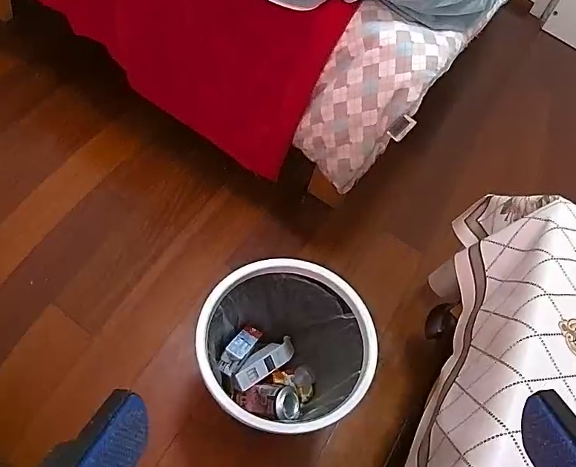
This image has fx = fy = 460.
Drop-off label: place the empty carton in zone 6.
Q: distance between the white bin at (286, 347) and the spot at pixel (316, 379)? In metres, please. Just the number. 0.080
Estimate how far from the lens the spot at pixel (59, 415) is. In metres, please. Just the number. 0.731
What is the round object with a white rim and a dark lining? It is a trash bin.
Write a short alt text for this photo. A robot gripper's view of a lined trash bin on a wooden floor, with bedding and a quilted cover nearby.
What's the camera's distance to the white bin at (286, 347)? In metres, please. Just the number. 0.793
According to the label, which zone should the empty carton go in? The empty carton should go in zone 6.
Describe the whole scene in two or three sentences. The view looks down at a dark reddish-brown wooden floor with a white-rimmed trash bin holding a few small boxes and a can. Above it is red fabric beside a checkered cloth, and on the right is a white quilted cover with a dark trim. Dark blue gripper tips show at the lower corners.
